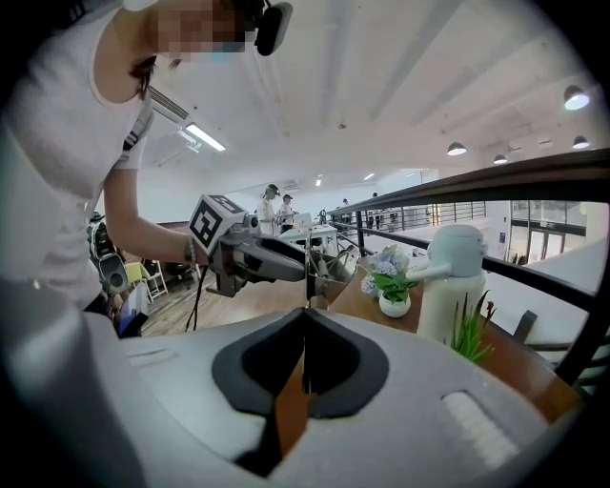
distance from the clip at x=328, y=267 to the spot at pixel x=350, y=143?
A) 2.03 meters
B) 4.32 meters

B) 4.32 meters

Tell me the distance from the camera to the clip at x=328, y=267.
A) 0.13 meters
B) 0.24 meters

A) 0.13 meters

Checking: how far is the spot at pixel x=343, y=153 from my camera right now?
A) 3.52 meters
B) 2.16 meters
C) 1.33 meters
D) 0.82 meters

A) 3.52 meters

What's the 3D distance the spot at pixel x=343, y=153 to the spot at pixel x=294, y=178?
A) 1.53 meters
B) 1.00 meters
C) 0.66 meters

A) 1.53 meters

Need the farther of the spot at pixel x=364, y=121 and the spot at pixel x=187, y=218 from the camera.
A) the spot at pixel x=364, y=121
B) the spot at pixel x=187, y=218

B) the spot at pixel x=187, y=218

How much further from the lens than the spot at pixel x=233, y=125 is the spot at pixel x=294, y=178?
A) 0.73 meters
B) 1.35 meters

B) 1.35 meters

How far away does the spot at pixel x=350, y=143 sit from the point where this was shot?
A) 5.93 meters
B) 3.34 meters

B) 3.34 meters

